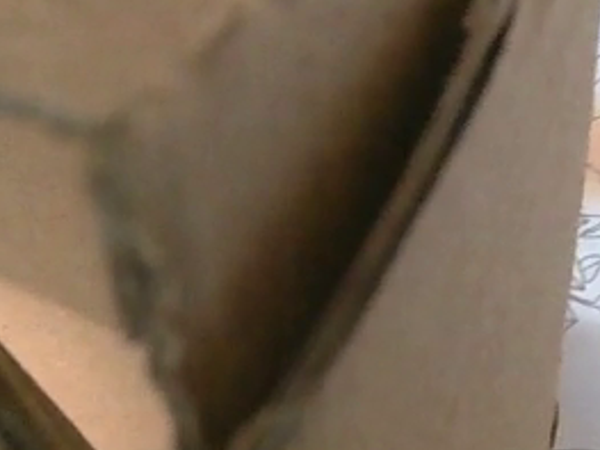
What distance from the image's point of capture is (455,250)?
0.062 metres

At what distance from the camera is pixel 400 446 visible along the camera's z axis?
6.2cm

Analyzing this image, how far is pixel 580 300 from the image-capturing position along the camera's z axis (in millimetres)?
167

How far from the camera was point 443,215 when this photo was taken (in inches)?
2.33

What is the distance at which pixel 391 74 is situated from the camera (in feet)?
0.187

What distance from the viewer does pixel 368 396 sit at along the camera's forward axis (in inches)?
2.20

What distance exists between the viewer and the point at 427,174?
58 mm

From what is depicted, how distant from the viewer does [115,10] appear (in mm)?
46

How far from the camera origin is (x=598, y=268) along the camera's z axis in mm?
169

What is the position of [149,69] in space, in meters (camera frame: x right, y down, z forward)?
(-0.007, -0.007, 0.042)
